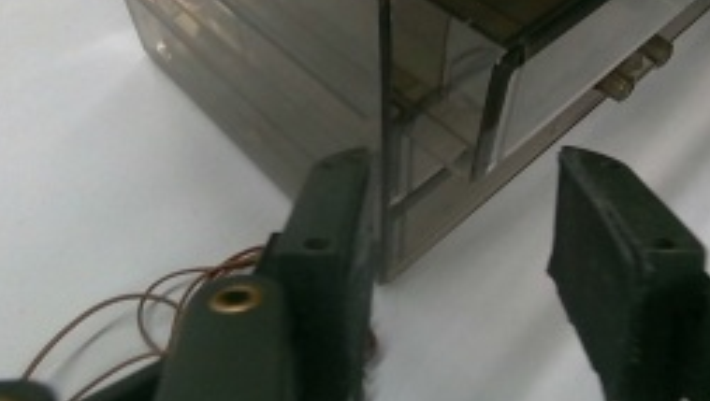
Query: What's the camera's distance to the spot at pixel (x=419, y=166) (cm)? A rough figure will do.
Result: 14 centimetres
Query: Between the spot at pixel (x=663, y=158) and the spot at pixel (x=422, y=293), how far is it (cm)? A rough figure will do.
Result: 10 centimetres
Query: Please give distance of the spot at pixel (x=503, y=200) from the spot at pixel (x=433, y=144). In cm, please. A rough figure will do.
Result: 8 centimetres
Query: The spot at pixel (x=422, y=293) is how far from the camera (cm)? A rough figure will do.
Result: 18 centimetres
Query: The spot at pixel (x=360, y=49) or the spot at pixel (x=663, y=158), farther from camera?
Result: The spot at pixel (x=663, y=158)
